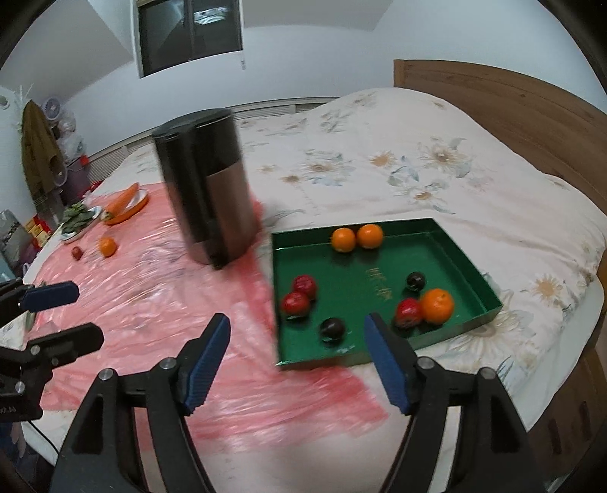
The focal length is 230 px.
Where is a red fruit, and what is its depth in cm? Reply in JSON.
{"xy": [304, 284], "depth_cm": 28.5}
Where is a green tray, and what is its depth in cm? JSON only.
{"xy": [359, 283], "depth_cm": 31.6}
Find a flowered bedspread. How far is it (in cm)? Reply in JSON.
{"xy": [374, 154], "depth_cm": 64.0}
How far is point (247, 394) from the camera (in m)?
0.193
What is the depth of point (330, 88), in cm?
165.0
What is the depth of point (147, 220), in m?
0.486
